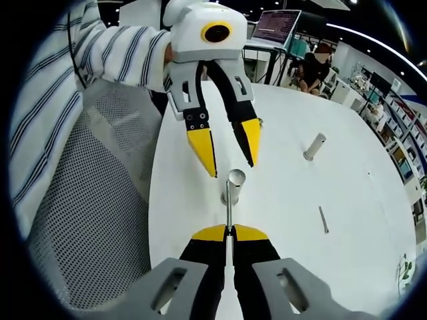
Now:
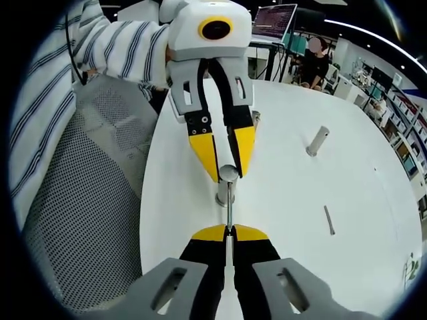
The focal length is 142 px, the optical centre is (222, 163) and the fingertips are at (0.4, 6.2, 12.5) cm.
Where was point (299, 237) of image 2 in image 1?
[295, 236]
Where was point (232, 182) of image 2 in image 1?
[239, 185]
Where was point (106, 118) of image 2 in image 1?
[111, 118]
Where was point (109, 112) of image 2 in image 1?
[114, 112]
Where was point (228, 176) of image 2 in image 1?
[235, 180]
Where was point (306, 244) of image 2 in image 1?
[302, 242]
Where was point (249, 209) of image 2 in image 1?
[249, 210]
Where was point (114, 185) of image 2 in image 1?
[119, 184]
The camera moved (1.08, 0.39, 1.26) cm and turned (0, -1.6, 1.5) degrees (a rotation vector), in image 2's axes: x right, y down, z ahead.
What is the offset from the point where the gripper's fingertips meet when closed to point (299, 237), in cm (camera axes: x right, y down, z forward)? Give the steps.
Match in image 1: (295, 236)
Lens distortion: too large to triangulate
Depth: about 15.3 cm
Right of the camera: about 10.4 cm
Down from the camera: about 10.1 cm
From the fingertips = (right, down, depth) - fingertips = (10.4, 10.1, 15.3) - (0.4, 6.2, 12.5) = (10.0, 3.9, 2.8) cm
Between the fingers? no
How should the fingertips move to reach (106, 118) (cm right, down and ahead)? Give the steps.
Match in image 1: (111, 118)
Lens distortion: too large to triangulate
Depth: about 16.5 cm
Right of the camera: about -19.0 cm
Down from the camera: about -7.3 cm
From the fingertips = (right, down, depth) - fingertips = (-19.0, -7.3, 16.5) - (0.4, 6.2, 12.5) = (-19.4, -13.5, 4.0) cm
Between the fingers? no
